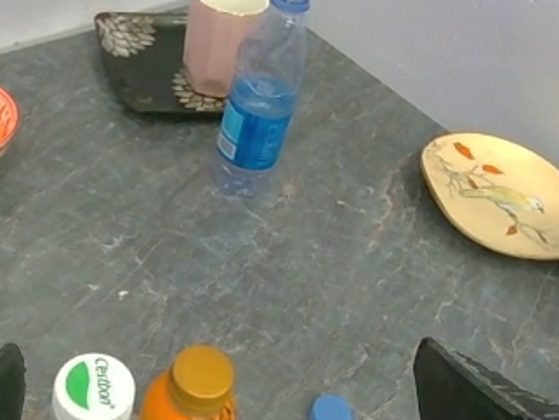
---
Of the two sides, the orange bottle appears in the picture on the left.
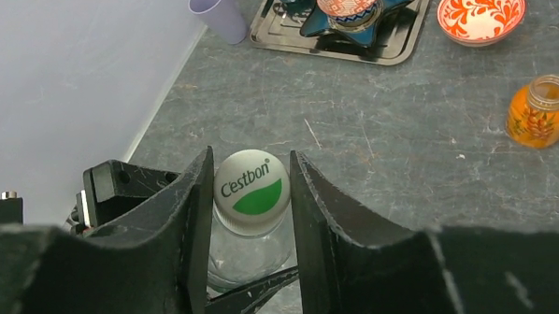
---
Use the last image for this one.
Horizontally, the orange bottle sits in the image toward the right.
